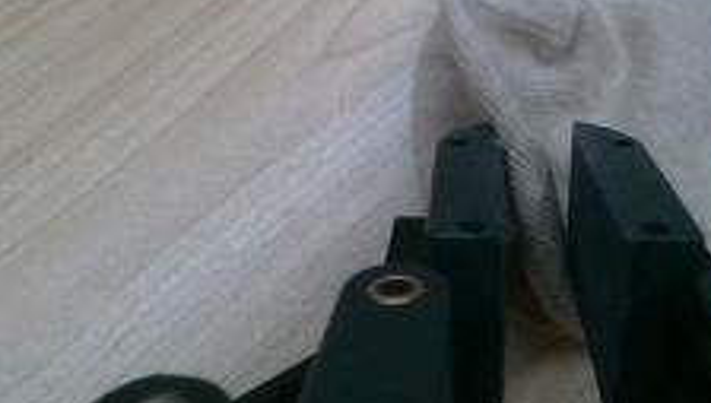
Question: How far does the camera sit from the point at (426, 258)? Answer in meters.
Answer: 0.074 m

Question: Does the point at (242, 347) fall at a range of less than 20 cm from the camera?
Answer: yes

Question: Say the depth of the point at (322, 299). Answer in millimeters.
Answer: 125 mm

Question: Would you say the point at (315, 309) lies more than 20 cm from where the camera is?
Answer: no

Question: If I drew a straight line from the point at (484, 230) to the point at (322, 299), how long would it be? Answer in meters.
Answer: 0.056 m

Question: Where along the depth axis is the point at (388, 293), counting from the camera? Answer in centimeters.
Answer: 7.1 cm

